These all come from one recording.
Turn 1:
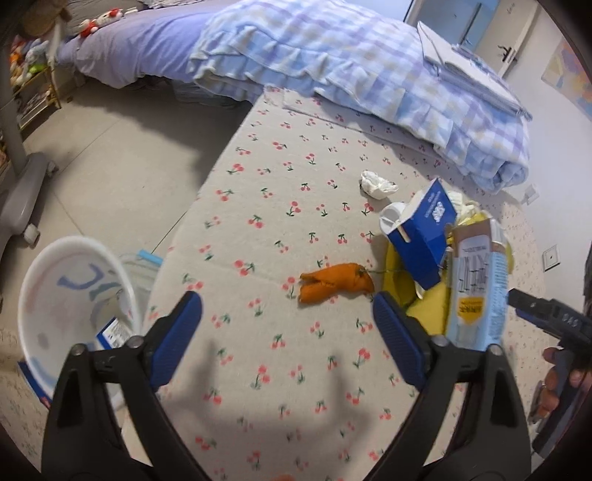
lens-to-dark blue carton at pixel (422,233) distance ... 15 centimeters
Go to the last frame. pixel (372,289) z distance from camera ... 19 centimeters
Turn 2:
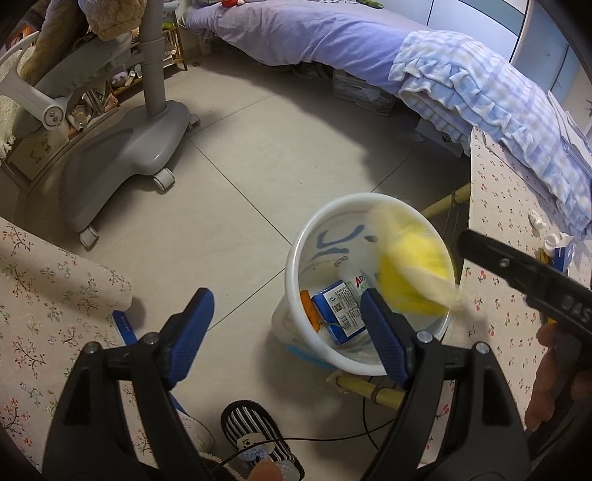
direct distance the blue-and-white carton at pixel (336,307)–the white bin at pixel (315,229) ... 16 centimeters
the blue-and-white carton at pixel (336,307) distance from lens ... 32 centimeters
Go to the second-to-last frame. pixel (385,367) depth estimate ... 16 centimeters
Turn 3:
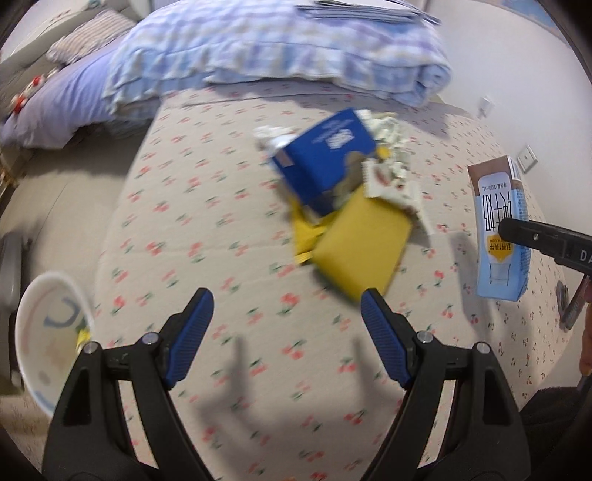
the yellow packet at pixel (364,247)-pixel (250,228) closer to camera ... the yellow packet at pixel (364,247)
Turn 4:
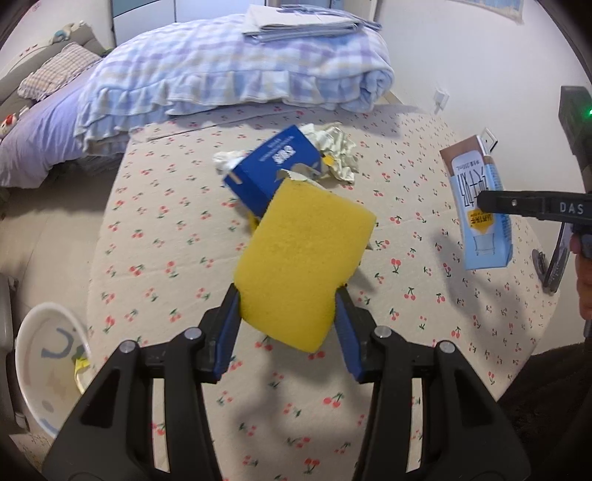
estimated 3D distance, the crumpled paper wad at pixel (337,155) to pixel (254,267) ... 21 centimeters
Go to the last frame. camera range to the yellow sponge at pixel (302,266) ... 12 centimeters
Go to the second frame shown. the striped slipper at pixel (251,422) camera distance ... 32 centimeters
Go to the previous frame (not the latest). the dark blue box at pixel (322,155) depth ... 17 centimeters
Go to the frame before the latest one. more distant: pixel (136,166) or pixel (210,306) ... pixel (136,166)
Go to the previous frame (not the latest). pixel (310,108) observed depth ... 31 centimeters
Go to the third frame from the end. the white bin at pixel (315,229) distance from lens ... 22 centimeters
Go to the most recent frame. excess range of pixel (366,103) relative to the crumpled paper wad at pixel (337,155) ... 8 centimeters
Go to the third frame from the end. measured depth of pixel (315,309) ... 33 centimeters
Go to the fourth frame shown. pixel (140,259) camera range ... 20 centimeters
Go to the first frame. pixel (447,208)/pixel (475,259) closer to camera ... pixel (475,259)
